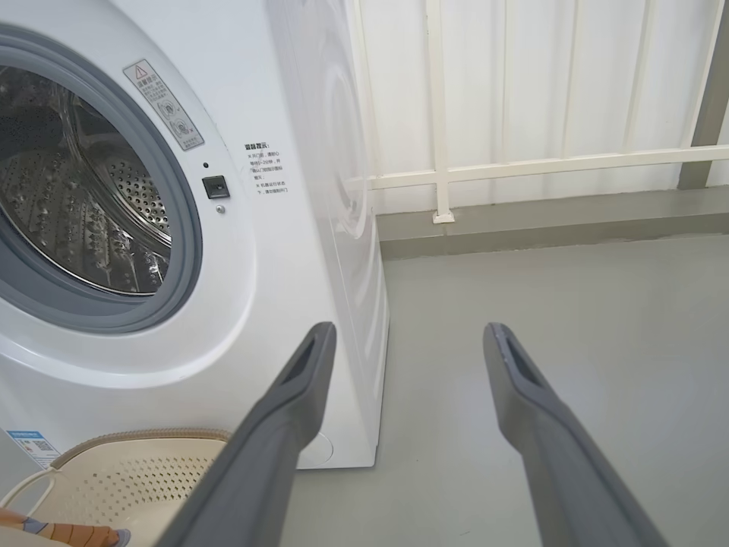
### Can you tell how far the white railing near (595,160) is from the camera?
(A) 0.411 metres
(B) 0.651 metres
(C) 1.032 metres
C

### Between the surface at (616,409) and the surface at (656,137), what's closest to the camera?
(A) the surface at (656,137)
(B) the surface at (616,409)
B

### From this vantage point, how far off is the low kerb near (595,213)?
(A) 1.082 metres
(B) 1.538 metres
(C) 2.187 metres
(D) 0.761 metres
A

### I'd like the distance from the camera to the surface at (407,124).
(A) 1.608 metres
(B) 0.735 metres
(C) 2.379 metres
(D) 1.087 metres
D

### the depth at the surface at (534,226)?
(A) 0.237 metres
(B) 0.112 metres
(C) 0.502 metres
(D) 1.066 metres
D

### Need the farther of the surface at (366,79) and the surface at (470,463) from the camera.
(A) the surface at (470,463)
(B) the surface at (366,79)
B

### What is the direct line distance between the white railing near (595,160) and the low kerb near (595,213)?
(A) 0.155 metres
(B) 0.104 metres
A

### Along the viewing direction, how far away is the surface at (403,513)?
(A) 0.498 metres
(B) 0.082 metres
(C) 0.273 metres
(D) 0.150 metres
A

